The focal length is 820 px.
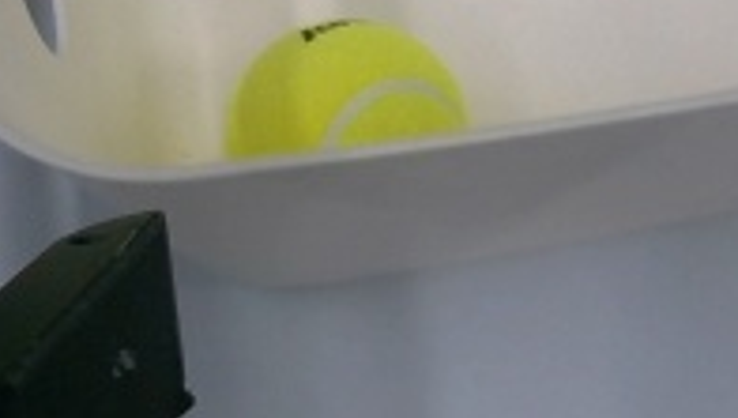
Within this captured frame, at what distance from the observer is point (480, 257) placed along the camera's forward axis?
25.5 centimetres

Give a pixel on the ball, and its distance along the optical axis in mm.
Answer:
[344, 88], 200 mm

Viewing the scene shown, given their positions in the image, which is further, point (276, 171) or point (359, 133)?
point (359, 133)

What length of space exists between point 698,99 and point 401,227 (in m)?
0.074

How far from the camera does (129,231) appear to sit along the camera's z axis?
0.311 feet

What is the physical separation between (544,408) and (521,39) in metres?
0.121

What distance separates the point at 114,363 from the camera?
0.280ft

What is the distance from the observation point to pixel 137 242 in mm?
93

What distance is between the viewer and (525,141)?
4.70 inches

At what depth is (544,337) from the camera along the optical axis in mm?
254

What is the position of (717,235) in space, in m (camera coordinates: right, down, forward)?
(0.115, 0.009, 0.262)

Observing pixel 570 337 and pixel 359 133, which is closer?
pixel 359 133

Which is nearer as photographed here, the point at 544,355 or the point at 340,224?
the point at 340,224

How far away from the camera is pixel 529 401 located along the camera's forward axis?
0.818ft

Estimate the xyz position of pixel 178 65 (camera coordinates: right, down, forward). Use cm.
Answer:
(-6.0, -4.5, 27.0)

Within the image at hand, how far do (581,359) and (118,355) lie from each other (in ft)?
0.636

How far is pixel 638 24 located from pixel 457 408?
0.465 feet

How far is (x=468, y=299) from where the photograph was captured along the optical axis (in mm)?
258
